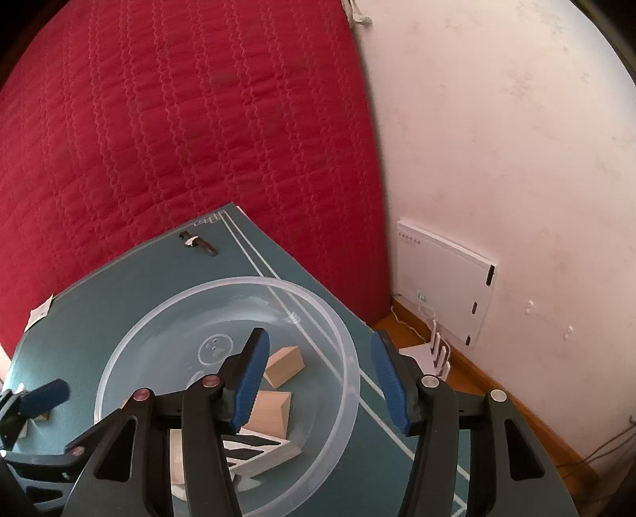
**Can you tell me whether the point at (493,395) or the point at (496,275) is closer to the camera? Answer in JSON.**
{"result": "point at (493,395)"}

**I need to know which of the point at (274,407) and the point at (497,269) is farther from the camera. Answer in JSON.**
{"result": "point at (497,269)"}

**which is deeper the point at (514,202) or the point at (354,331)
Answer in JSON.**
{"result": "point at (514,202)"}

